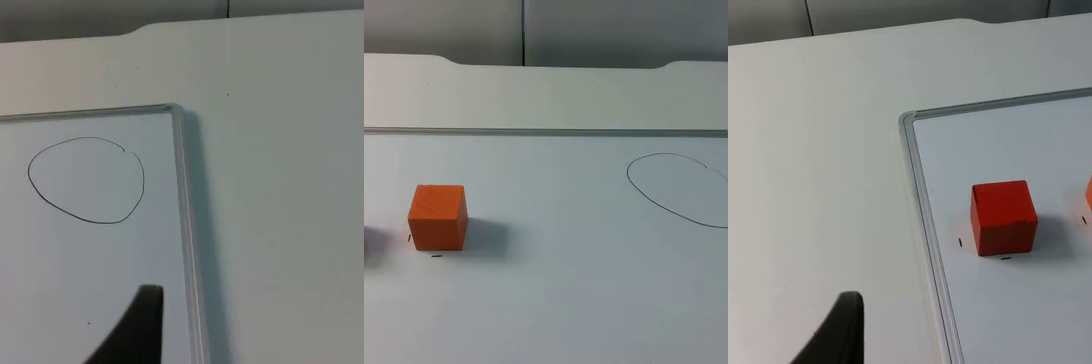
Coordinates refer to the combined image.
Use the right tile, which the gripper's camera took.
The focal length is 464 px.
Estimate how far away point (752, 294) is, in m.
0.447
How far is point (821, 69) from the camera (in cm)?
69.0
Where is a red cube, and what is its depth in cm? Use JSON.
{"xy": [1003, 216], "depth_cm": 41.2}
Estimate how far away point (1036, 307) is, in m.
0.411
